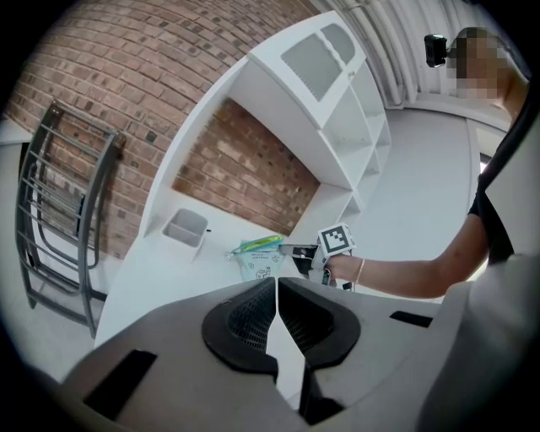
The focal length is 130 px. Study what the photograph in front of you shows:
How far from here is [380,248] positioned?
0.694 metres

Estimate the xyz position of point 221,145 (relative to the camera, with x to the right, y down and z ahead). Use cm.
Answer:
(-22.9, -30.7, 50.6)

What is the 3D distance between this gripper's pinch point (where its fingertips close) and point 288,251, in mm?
234

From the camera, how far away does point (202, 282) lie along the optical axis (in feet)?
0.796

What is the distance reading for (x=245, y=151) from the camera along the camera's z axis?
568mm

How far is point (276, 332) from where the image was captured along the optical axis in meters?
0.201

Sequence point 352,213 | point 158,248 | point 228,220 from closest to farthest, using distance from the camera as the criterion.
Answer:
point 158,248
point 228,220
point 352,213

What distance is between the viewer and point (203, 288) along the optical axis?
23.1cm

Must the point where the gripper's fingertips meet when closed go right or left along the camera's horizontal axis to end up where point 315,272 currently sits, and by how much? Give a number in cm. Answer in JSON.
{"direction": "right", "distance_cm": 9.3}

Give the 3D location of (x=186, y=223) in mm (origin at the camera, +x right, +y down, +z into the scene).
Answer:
(-251, 25, 327)

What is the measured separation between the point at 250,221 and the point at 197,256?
440 millimetres

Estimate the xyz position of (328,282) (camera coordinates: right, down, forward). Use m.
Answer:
(0.130, 0.159, 0.264)

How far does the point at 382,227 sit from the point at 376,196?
235mm

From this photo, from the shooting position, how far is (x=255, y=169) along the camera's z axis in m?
0.632

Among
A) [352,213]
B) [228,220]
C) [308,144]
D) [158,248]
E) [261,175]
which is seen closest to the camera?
[158,248]

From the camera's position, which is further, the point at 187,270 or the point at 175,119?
the point at 175,119

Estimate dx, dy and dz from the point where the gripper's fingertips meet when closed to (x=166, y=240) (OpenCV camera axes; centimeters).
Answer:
(-23.2, 0.3, 11.1)

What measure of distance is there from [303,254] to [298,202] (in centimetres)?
60.7

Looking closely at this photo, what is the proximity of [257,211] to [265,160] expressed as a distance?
0.939ft

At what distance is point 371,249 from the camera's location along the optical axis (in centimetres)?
72.6

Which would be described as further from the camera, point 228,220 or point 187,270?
point 228,220

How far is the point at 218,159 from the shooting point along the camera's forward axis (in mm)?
523

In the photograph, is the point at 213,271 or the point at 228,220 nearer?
the point at 213,271

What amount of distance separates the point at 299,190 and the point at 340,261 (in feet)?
2.108

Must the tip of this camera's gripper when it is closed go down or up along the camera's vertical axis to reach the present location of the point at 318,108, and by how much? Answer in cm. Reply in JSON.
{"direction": "up", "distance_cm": 38.0}

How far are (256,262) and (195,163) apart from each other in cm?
48.0

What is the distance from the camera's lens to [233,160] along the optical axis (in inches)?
22.02
